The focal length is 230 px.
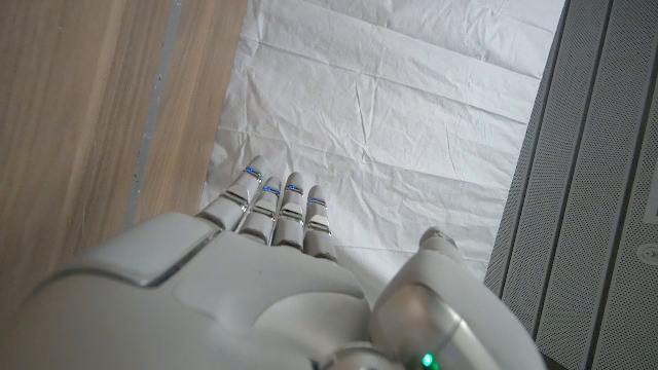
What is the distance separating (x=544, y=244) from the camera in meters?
1.179

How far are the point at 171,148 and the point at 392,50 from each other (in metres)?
0.538

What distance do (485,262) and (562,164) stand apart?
94.5 centimetres

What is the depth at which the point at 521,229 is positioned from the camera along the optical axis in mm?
1293

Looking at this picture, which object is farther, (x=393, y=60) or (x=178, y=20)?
(x=393, y=60)

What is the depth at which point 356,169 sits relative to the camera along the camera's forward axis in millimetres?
567

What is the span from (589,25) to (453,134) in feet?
4.441

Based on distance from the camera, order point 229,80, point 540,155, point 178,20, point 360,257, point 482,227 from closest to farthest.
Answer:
point 178,20, point 229,80, point 360,257, point 482,227, point 540,155

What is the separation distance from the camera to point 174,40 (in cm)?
26.5

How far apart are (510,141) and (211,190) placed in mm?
824

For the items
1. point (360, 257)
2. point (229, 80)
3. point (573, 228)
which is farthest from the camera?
point (573, 228)

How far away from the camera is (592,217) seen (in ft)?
3.376

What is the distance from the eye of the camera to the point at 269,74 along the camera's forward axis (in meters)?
0.527

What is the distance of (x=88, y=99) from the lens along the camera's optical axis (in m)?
0.174

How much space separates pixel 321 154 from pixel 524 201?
1397mm

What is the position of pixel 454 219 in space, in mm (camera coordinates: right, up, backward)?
(375, -77, -655)

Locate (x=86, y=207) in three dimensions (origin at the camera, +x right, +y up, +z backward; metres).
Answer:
(-0.204, -0.013, -0.196)

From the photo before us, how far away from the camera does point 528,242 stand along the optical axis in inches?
49.10

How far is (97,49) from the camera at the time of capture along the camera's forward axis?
0.171 metres

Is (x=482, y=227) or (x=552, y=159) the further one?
(x=552, y=159)

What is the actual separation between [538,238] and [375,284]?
3.855ft

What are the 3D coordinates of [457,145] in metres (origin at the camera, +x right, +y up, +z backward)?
(0.366, 0.115, -0.630)
